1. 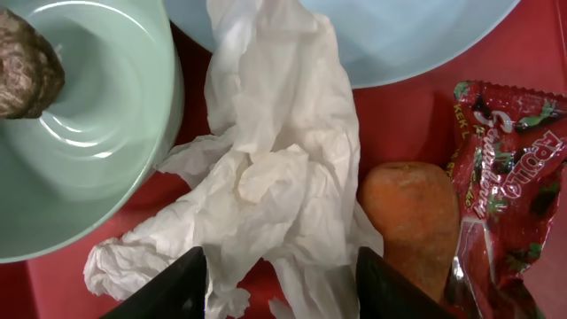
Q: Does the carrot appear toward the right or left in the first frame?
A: right
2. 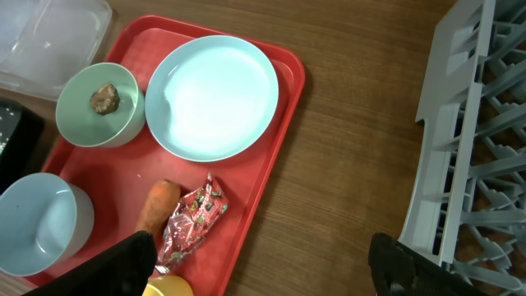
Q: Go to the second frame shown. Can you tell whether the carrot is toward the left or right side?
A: left
